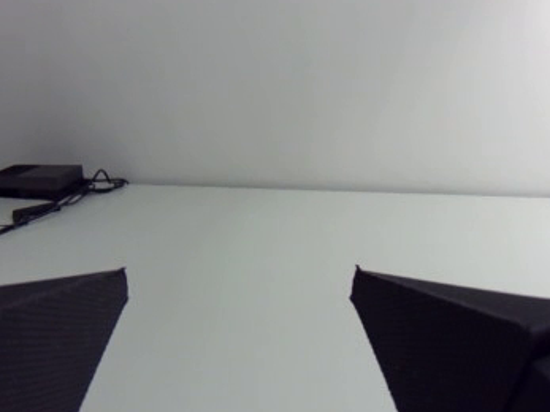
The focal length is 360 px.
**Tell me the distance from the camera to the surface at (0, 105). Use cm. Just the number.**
75.4

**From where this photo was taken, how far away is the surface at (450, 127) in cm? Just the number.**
74.9

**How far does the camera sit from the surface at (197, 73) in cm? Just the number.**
73.2

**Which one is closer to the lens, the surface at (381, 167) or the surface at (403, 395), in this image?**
surface at (403, 395)

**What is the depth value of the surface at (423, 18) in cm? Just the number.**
66.3

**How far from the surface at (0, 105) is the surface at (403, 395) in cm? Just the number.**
108.3

